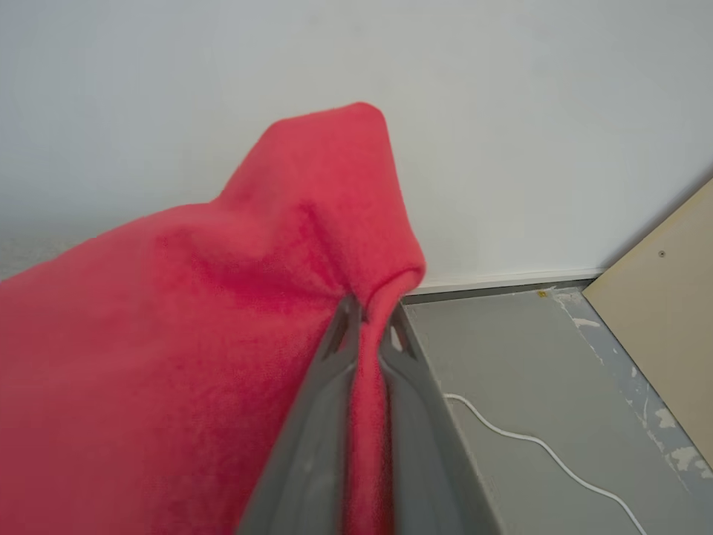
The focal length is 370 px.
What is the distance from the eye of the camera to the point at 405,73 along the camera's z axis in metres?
0.39

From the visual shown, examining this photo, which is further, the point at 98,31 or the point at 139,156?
the point at 139,156

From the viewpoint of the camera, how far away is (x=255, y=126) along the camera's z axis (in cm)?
37.9

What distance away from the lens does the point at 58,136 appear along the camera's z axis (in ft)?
1.12

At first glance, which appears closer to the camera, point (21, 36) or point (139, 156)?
point (21, 36)

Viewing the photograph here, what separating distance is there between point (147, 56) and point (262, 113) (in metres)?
0.10

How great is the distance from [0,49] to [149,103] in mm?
104

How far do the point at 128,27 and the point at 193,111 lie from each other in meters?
0.07

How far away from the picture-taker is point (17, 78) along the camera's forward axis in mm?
304

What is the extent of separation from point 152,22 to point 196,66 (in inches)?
1.62

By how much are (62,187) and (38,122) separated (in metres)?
0.06

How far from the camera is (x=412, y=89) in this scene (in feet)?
1.34

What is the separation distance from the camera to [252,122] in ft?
1.23

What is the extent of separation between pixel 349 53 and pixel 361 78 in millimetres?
25

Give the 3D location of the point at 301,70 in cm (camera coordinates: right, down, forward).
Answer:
(-5.1, -18.2, 35.5)

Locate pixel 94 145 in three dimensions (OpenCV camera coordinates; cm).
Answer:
(-24.0, -11.2, 35.4)

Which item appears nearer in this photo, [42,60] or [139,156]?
[42,60]

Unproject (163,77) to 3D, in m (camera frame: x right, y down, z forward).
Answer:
(-0.165, -0.162, 0.332)

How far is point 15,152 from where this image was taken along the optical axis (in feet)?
1.11

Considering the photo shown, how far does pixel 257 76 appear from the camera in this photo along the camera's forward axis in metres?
0.35

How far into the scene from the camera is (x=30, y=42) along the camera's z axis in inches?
11.47
